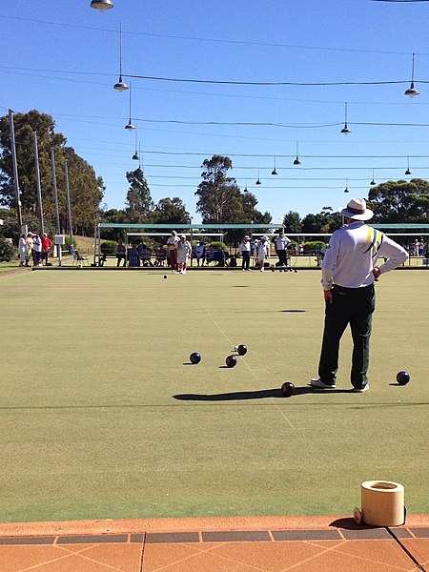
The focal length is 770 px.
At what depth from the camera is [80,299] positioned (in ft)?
62.8

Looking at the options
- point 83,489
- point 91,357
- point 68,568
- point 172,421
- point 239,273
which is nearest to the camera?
point 68,568

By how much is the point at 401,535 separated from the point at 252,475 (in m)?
1.31

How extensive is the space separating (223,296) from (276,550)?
16836 millimetres

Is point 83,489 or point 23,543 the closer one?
point 23,543

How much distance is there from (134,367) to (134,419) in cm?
257

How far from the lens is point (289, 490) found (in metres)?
4.65

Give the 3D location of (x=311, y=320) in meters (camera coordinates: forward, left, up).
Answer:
(14.15, -1.78, -0.64)

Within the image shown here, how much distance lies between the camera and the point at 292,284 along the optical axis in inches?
1045

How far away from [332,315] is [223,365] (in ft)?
6.63

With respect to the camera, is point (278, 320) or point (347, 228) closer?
point (347, 228)

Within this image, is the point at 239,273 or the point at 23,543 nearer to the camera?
the point at 23,543

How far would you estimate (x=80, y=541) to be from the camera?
377 centimetres

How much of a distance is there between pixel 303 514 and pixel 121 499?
1065 mm

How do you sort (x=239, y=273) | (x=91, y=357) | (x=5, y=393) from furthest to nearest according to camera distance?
(x=239, y=273) → (x=91, y=357) → (x=5, y=393)

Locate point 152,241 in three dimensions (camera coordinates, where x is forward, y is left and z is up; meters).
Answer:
(77.56, 6.31, 4.48)

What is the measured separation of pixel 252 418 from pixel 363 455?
1285 millimetres

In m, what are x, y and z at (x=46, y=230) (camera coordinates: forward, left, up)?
(73.38, 16.08, 5.33)

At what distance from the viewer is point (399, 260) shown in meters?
7.88

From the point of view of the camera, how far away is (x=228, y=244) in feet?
252

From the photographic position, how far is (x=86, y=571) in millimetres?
3434

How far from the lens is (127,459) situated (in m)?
5.29

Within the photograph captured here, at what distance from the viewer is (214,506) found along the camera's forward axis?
433cm
